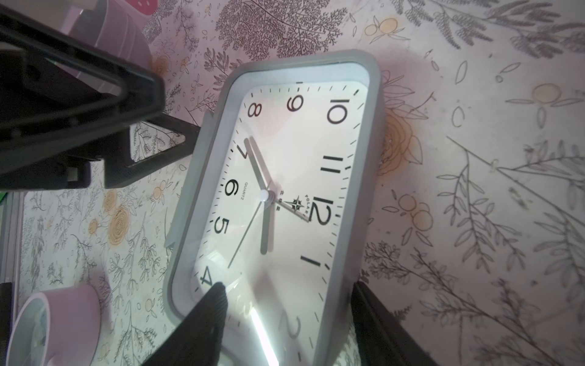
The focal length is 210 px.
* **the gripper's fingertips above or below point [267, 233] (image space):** below
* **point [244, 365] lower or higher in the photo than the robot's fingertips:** lower
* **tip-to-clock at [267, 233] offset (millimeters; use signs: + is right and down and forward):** [-14, -9, 31]
